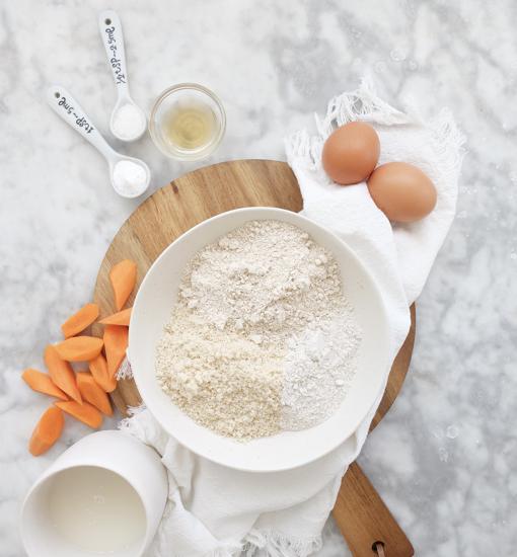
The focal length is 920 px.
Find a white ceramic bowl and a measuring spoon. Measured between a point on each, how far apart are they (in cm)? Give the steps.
White ceramic bowl: pixel (280, 443), depth ~ 70.8 cm
Measuring spoon: pixel (121, 80), depth ~ 77.7 cm
Offset in the image plane ~ 32.3 cm
Depth offset = 77.7 - 70.8 = 6.9 cm
Straight-line distance = sqrt(offset in the image plane**2 + depth offset**2) = sqrt(32.3**2 + 6.9**2) = 33.0 cm
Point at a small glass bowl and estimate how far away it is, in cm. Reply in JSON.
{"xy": [166, 108], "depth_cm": 77.6}
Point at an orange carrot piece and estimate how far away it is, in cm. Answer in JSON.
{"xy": [61, 373], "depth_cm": 76.5}
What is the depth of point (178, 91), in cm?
77.6
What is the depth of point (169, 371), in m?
0.70
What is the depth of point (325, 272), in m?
0.71
